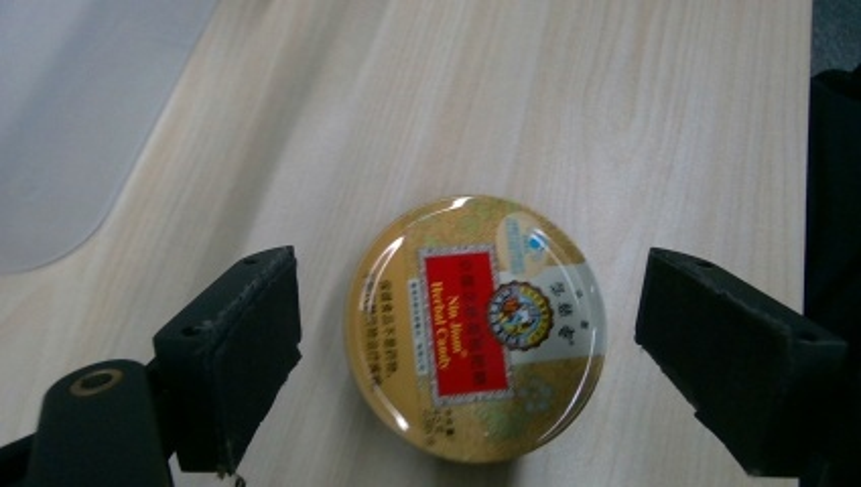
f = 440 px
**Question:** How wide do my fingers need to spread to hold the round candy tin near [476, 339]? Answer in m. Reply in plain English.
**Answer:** The true width of the round candy tin near [476, 339] is 0.069 meters.

